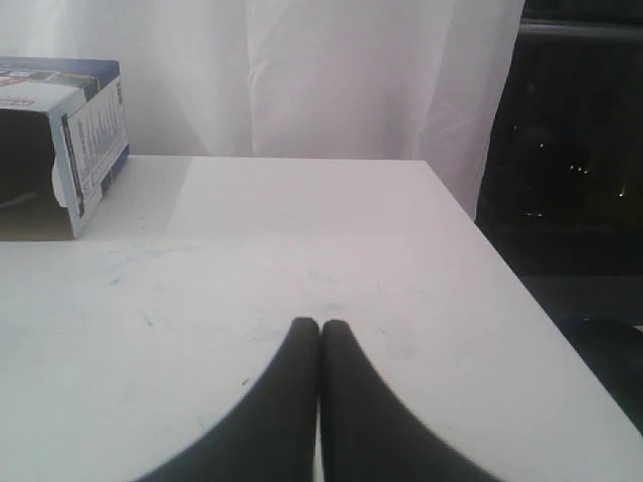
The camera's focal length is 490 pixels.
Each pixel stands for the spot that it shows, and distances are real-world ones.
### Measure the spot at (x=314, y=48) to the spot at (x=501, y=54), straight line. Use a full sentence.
As the crow flies, the spot at (x=314, y=48) to the spot at (x=501, y=54) is 303 millimetres.

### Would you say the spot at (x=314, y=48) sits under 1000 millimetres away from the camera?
yes

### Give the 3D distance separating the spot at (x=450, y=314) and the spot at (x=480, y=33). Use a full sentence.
The spot at (x=450, y=314) and the spot at (x=480, y=33) are 531 millimetres apart.

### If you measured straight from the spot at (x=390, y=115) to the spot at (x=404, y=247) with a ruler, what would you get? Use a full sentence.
Taking depth into account, the spot at (x=390, y=115) and the spot at (x=404, y=247) are 358 millimetres apart.

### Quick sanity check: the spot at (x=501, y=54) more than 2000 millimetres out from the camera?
no

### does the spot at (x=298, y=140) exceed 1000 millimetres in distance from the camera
no

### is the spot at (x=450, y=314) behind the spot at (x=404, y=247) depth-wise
no

